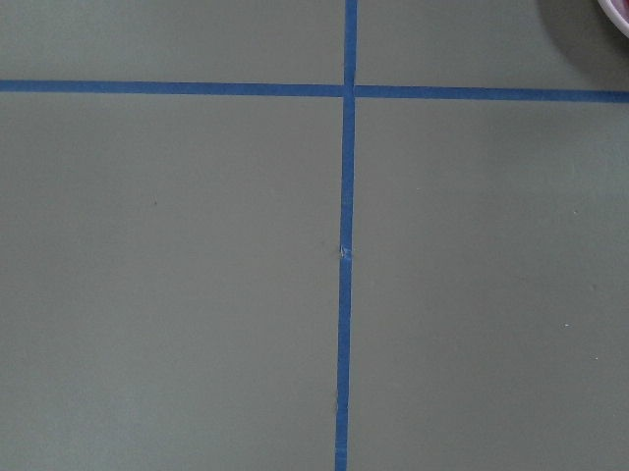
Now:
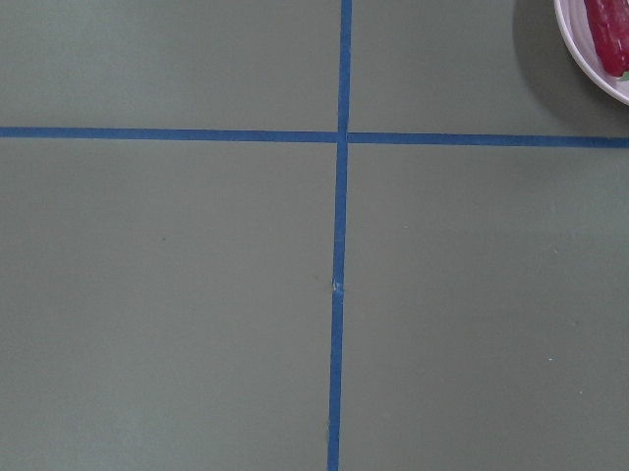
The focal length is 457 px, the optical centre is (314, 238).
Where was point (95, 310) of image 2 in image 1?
[83, 282]
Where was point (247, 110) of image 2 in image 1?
[244, 60]
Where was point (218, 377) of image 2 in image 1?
[219, 350]
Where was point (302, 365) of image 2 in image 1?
[308, 336]
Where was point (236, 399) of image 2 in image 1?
[238, 373]
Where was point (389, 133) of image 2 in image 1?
[400, 87]
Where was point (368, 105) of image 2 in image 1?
[377, 55]
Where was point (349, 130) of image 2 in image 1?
[356, 82]
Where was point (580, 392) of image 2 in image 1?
[595, 358]
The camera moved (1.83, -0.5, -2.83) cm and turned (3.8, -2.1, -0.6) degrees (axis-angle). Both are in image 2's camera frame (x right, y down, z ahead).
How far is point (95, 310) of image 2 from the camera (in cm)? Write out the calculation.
Match in image 1: (83, 282)
Lens distortion: small
Without the rotation = (83, 282) rotated by (-3.8, 2.1, 0.6) degrees = (101, 309)
Shift in x = 101 - 95 = 6 px, too small to triangulate
Depth by eye ~ 41.0 cm
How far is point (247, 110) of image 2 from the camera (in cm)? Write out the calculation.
Match in image 1: (244, 60)
Lens distortion: small
Without the rotation = (244, 60) rotated by (-3.8, 2.1, 0.6) degrees = (264, 94)
Shift in x = 264 - 247 = 17 px
Pixels from centre = 264 - 314 = -50 px
Depth = (focal length * move right - pixels from centre * move ahead) / shift = (457 * 1.83 - (-50) * (-2.83)) / 17 = (836.31 - 141.5) / 17 = 694.81 / 17 = 40.9 cm
